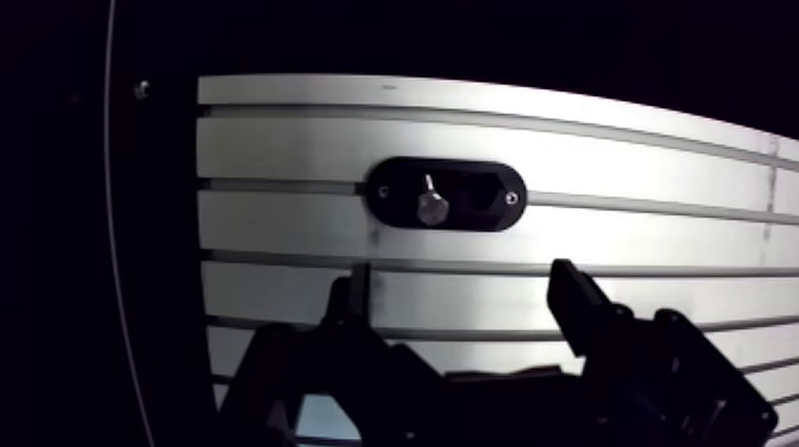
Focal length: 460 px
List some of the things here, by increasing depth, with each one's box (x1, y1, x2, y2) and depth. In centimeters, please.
- silver metal bolt: [417, 175, 449, 226], 24.5 cm
- silver metal bolt: [134, 80, 150, 100], 28.4 cm
- black oval plate: [364, 157, 527, 232], 28.5 cm

